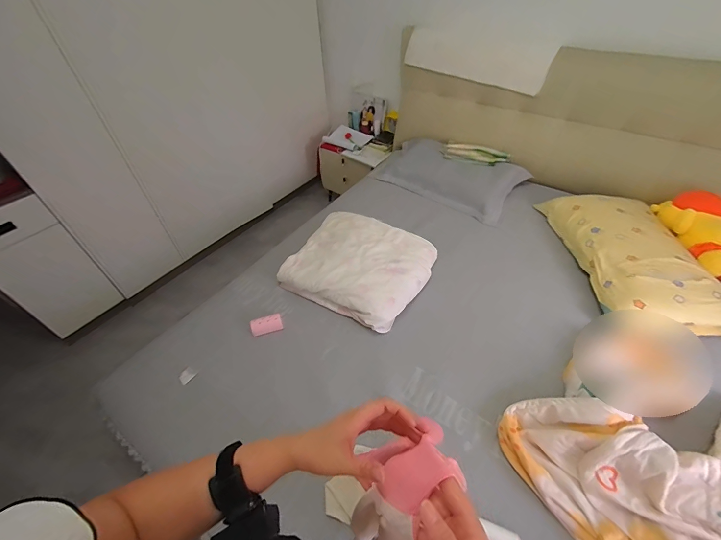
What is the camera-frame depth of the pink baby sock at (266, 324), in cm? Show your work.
Edges: (250, 329), (282, 321)
Actual size across the view ~ 11.7 cm
Apparent size = sqrt((282 - 250)**2 + (329 - 321)**2) = 33 px
Focal length ~ 330 px
Distance = focal length * actual size / apparent size = 330 * 11.7 / 33 = 117.0 cm
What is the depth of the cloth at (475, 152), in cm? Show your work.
Edges: (442, 147), (509, 159)
Actual size across the view ~ 35.3 cm
Apparent size = sqrt((509 - 442)**2 + (159 - 147)**2) = 68 px
Distance = focal length * actual size / apparent size = 330 * 35.3 / 68 = 171.3 cm
